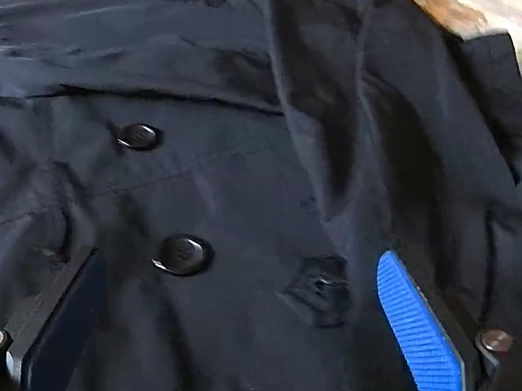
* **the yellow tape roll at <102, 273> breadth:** no yellow tape roll in view
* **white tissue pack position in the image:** not in the image
